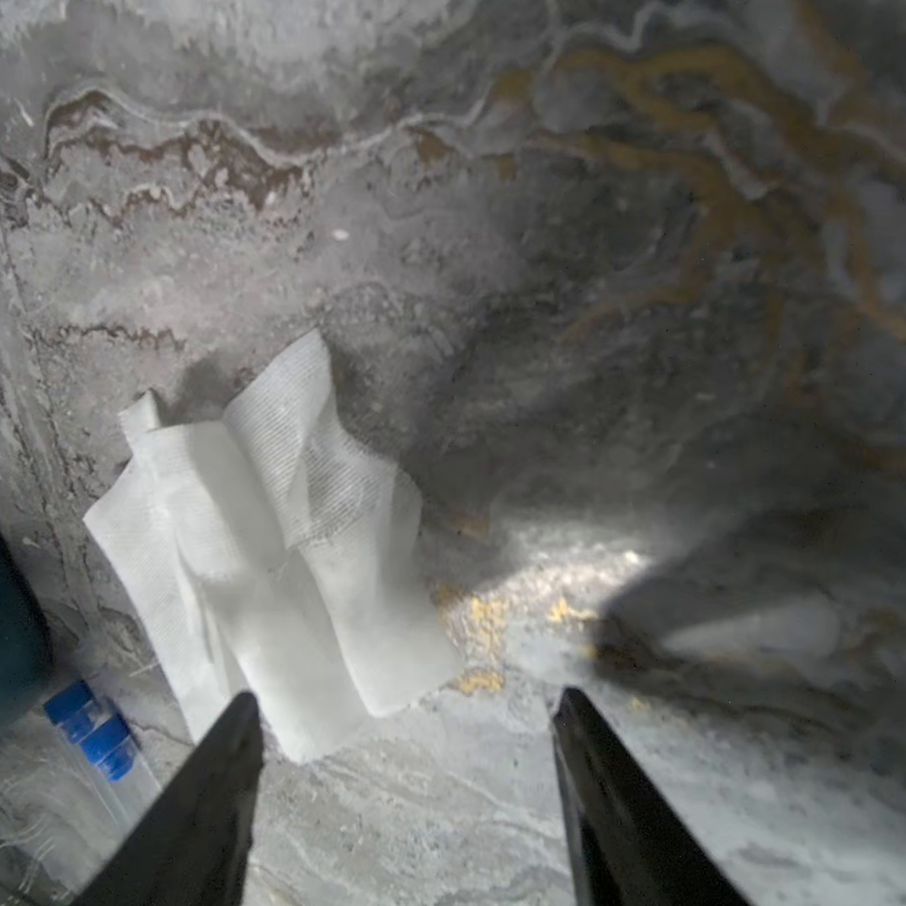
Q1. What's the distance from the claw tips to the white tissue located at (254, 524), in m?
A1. 0.053

